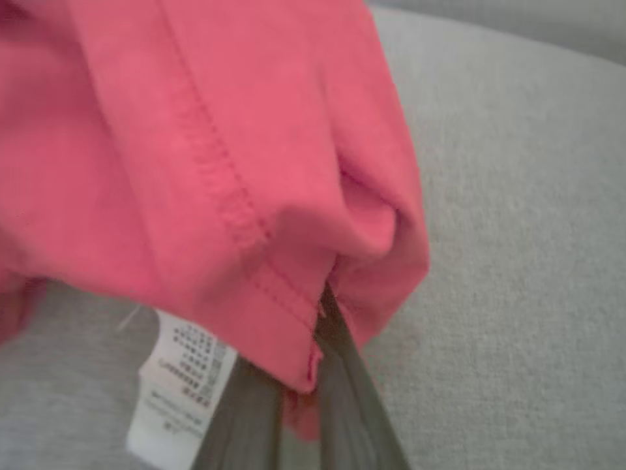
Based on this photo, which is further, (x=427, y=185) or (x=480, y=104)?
(x=480, y=104)

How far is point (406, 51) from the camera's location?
226 millimetres

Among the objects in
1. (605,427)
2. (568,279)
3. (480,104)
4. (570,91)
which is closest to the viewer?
(605,427)

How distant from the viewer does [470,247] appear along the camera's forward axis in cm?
14.7

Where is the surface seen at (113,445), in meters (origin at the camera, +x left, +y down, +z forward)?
(0.064, 0.068, 0.094)

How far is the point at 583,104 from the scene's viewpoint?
0.739ft

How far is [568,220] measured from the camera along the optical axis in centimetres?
16.5

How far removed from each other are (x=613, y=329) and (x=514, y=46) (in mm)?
230

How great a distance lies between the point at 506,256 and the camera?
148mm

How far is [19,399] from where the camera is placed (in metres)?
0.097

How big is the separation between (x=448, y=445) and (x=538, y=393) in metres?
0.044

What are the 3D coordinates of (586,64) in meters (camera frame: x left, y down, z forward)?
(-0.225, -0.140, 0.267)

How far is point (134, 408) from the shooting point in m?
0.099

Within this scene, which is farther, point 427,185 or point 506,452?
point 427,185

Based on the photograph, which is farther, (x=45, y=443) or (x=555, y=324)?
(x=555, y=324)

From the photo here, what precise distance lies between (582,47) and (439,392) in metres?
0.550

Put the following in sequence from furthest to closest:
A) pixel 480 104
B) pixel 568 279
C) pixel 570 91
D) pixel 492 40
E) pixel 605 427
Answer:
pixel 492 40, pixel 570 91, pixel 480 104, pixel 568 279, pixel 605 427

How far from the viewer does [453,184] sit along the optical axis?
165 millimetres

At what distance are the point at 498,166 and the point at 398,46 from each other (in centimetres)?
11.5

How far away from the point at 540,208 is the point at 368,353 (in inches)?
4.79

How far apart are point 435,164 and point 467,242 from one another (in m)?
0.046

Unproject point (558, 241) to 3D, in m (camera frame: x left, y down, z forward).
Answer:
(-0.119, 0.003, 0.157)

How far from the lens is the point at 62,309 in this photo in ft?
0.366
